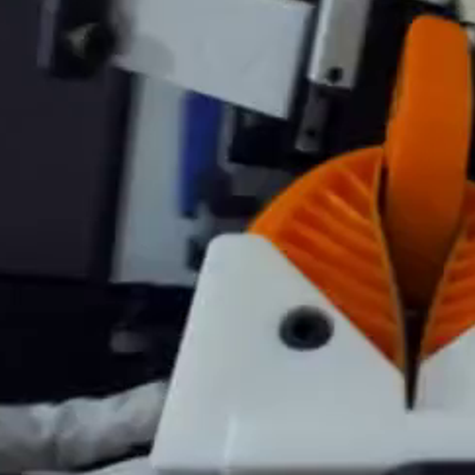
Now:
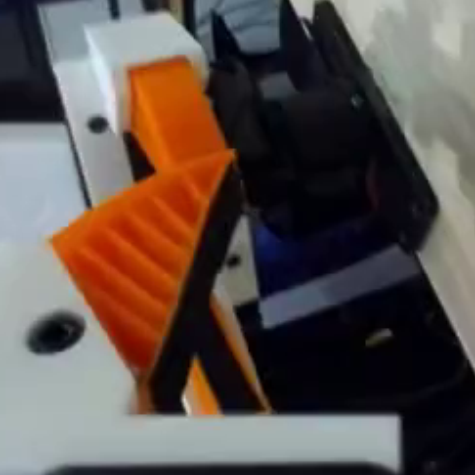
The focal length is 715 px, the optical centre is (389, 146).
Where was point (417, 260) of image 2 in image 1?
out of view
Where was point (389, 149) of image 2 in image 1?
out of view
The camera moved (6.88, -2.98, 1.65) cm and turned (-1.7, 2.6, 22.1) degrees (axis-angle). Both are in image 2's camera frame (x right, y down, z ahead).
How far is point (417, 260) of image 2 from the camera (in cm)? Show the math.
Same point in image 1: out of view, so can't triangulate
Estimated depth ≈ 52.5 cm
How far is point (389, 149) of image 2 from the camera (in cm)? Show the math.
Same point in image 1: out of view, so can't triangulate
Estimated depth ≈ 48.6 cm
